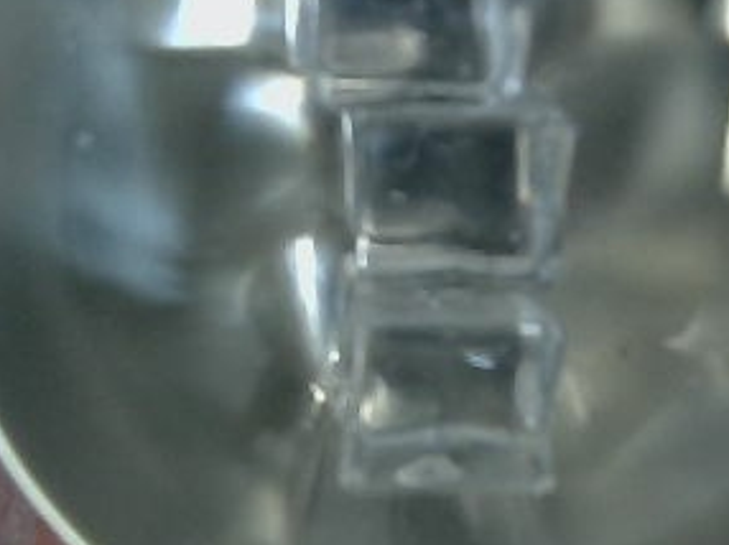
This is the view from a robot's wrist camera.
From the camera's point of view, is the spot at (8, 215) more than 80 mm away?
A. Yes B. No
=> A.
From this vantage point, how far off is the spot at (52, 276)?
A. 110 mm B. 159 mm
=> A.
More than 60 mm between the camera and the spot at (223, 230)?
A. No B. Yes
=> B.
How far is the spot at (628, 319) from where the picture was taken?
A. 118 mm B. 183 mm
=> A.
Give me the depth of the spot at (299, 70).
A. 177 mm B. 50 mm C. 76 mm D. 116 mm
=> D.
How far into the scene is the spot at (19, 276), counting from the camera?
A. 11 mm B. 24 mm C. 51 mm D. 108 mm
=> D.
